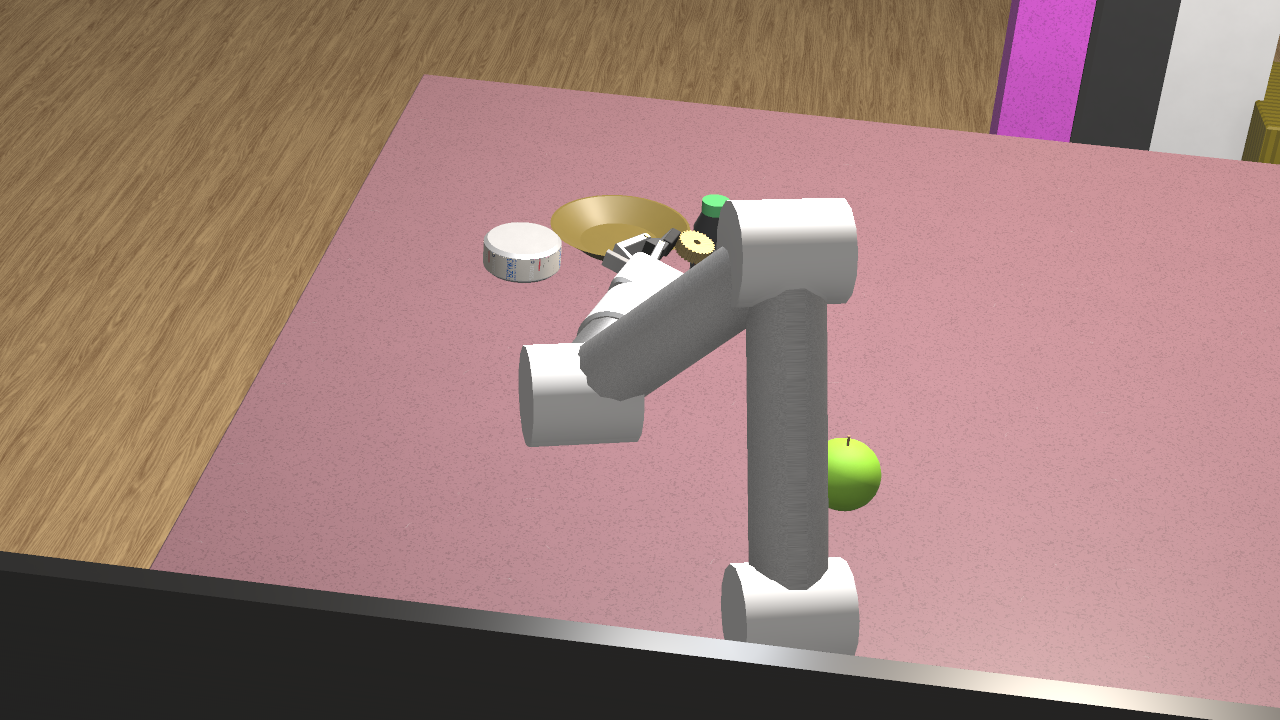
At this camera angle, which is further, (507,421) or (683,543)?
(507,421)

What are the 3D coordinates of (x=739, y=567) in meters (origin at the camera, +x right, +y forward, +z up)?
(0.074, 1.477, -0.155)

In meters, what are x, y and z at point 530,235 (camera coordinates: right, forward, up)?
(-0.120, 2.158, 0.136)

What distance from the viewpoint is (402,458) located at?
182.6cm

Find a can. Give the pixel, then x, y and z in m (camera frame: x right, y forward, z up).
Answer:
[522,252], at (-0.126, 2.122, 0.116)

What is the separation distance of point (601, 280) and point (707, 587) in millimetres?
555

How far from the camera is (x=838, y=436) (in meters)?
1.910

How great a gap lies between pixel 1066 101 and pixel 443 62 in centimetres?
195.6

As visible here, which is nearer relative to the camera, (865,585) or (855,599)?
(855,599)

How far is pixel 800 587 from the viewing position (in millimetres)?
1464

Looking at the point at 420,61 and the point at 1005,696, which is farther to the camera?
the point at 420,61

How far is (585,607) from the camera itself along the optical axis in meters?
1.651

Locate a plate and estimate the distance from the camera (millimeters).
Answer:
(612, 222), 2268 millimeters

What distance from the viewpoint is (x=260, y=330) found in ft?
11.909

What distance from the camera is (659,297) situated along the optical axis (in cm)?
148.8

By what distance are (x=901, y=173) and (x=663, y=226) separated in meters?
0.365

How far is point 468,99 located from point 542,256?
0.504 meters

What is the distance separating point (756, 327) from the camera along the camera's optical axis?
1.451 metres

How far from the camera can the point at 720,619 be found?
64.92 inches
